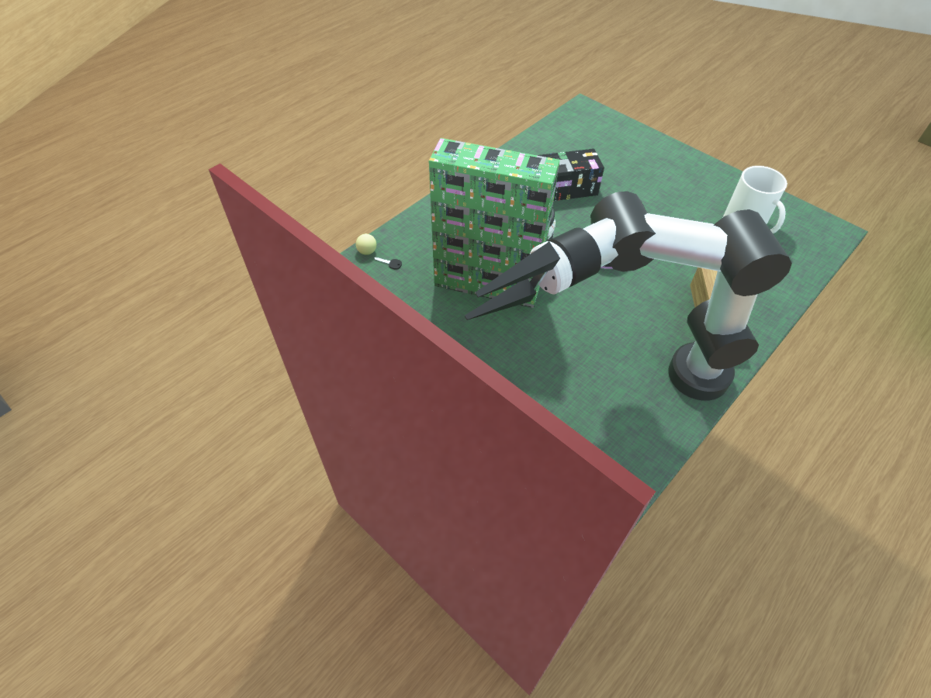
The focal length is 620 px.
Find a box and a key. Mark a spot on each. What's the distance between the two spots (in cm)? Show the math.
Box: at (486, 212), depth ~ 98.8 cm
Key: at (391, 263), depth ~ 119.7 cm
Gap in the image plane ~ 18.4 cm
Depth gap = 119.7 - 98.8 = 20.9 cm
Straight-line distance = sqrt(gap in the image plane**2 + depth gap**2) = sqrt(18.4**2 + 20.9**2) = 27.8 cm
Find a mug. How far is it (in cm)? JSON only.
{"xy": [758, 198], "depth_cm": 117.6}
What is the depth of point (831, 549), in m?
1.820
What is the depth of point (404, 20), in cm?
369.6
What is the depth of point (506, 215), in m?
0.982
